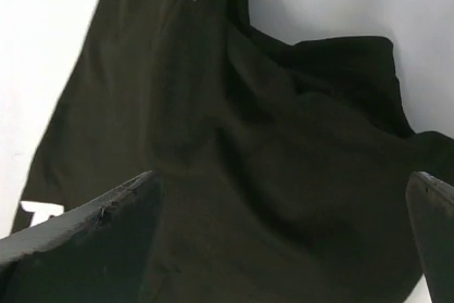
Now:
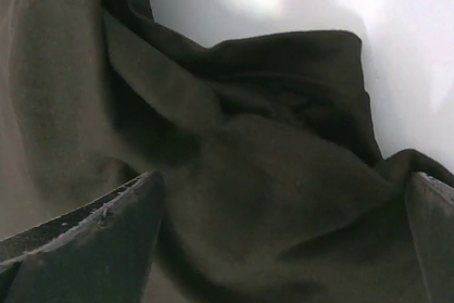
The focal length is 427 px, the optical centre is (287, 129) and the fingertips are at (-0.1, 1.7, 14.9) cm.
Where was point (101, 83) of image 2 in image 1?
[220, 68]
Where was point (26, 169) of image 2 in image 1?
[141, 138]
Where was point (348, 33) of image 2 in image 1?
[383, 38]
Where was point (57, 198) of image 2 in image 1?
[167, 158]
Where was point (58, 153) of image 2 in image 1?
[172, 123]
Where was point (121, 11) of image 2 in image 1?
[234, 19]
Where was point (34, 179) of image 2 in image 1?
[150, 144]
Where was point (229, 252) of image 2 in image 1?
[294, 196]
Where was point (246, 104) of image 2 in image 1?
[314, 85]
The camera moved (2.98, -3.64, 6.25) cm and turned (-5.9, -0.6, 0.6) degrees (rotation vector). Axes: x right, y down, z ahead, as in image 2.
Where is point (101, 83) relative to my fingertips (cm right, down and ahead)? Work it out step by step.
Same point in image 1: (220, 68)
Lens distortion: small
Without the rotation = (220, 68) rotated by (5.9, 0.6, -0.6) degrees = (222, 23)
Shift in x = 222 − 101 = 121 px
Pixels from centre = 222 − 287 = -65 px
Depth = (focal length × move right − pixels from centre × move ahead) ÷ shift = (427 × 2.98 − (-65) × 6.25) ÷ 121 = (1272.46 − (-406.25)) ÷ 121 = 1678.71 ÷ 121 = 13.9 cm
Right of the camera = (x − centre x) × depth ÷ focal length = (101 − 287) × 13.9 ÷ 427 = -6.1 cm
Down from the camera = (y − centre y) × depth ÷ focal length = (83 − 129) × 13.9 ÷ 427 = -1.5 cm
From the fingertips = (right, down, depth) − fingertips = (-6.1, -1.5, 13.9) − (-0.1, 1.7, 14.9) = (-6.0, -3.2, -1.0) cm
Between the fingers? no
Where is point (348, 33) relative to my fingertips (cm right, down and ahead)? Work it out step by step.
Same point in image 1: (383, 38)
Lens distortion: small
Without the rotation = (383, 38) rotated by (5.9, 0.6, -0.6) degrees = (389, -11)
Shift in y = -11 − 33 = -44 px
Pixels from centre = -11 − 129 = -140 px
Depth = (focal length × move down − pixels from centre × move ahead) ÷ shift = (427 × (-3.64) − (-140) × 6.25) ÷ (-44) = (-1554.28 − (-875)) ÷ (-44) = -679.28 ÷ (-44) = 15.4 cm
Right of the camera = (x − centre x) × depth ÷ focal length = (348 − 287) × 15.4 ÷ 427 = 2.2 cm
Down from the camera = (y − centre y) × depth ÷ focal length = (33 − 129) × 15.4 ÷ 427 = -3.5 cm
From the fingertips = (right, down, depth) − fingertips = (2.2, -3.5, 15.4) − (-0.1, 1.7, 14.9) = (2.3, -5.2, 0.5) cm
Between the fingers? no
